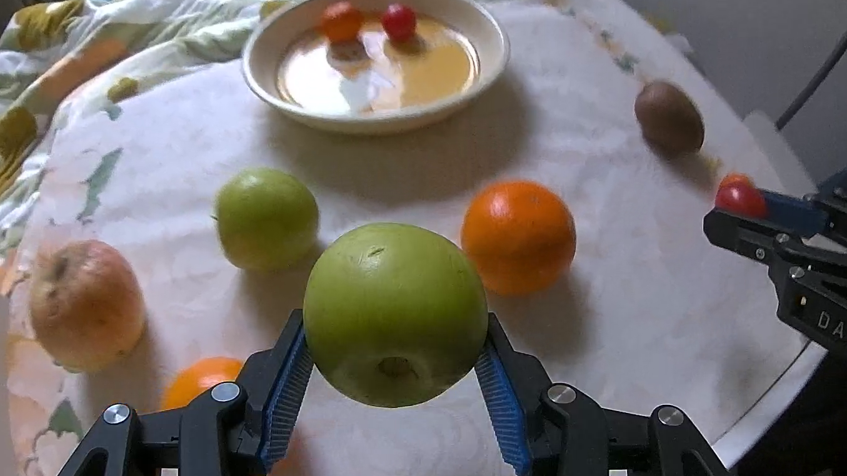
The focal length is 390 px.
Question: teleop here, will the large green apple at (395, 306) fit between the pads at 7.6 centimetres open?
Answer: yes

Question: distance camera the brown kiwi
Answer: 21.9 centimetres

Question: From this vantage point, how far off is the small red tomato at (399, 21)?
Answer: 28.5 centimetres

Question: In three-dimensional space, how far apart are the brown kiwi at (670, 120) and the large green apple at (395, 306)?
Answer: 25.6 centimetres

